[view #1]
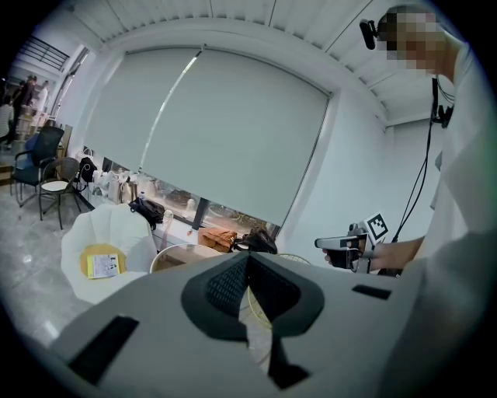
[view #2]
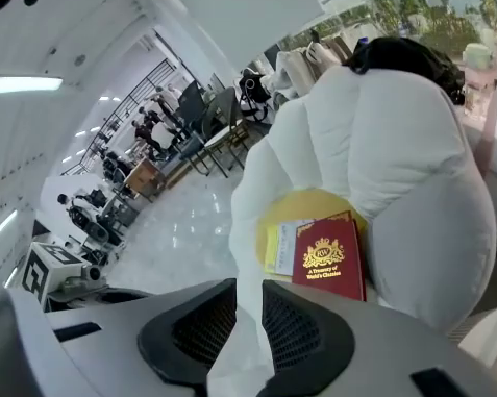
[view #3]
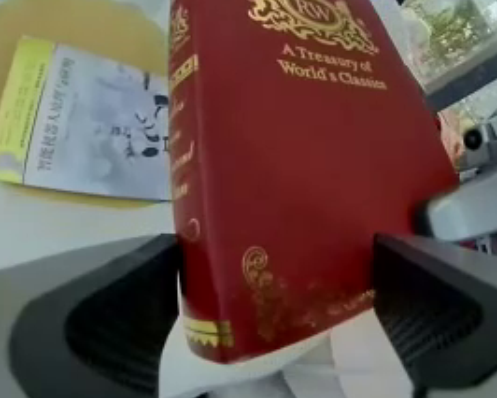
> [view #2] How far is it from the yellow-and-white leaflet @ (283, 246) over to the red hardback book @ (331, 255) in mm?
My estimate is 212 millimeters.
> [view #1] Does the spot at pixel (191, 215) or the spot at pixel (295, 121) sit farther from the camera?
It would be the spot at pixel (191, 215).
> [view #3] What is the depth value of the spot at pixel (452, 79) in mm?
712 millimeters, roughly.
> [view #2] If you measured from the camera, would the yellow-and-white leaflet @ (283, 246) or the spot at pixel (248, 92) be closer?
The yellow-and-white leaflet @ (283, 246) is closer to the camera.
